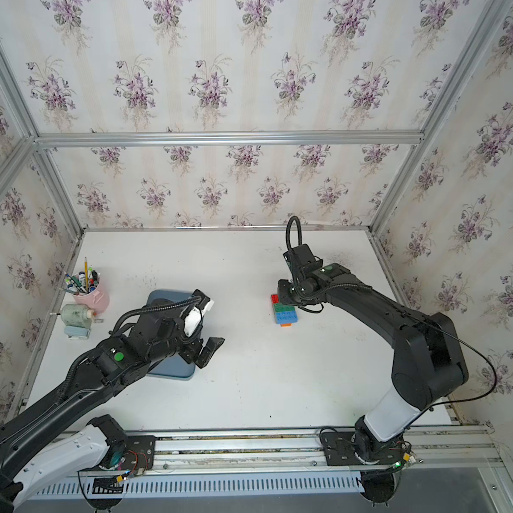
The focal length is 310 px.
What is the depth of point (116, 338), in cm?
54.7
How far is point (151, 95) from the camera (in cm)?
90.2
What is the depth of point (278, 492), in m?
0.707
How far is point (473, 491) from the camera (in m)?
0.709
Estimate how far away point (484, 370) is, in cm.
79.4
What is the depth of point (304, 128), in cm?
98.6
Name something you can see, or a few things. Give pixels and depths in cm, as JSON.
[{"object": "aluminium base rail", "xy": [263, 464], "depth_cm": 74.0}]
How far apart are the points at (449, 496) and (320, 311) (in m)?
0.495
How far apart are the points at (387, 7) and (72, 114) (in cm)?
88.2
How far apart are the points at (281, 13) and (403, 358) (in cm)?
81.8
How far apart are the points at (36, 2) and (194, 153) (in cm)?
53.0
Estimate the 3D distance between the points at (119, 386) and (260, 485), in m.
0.446
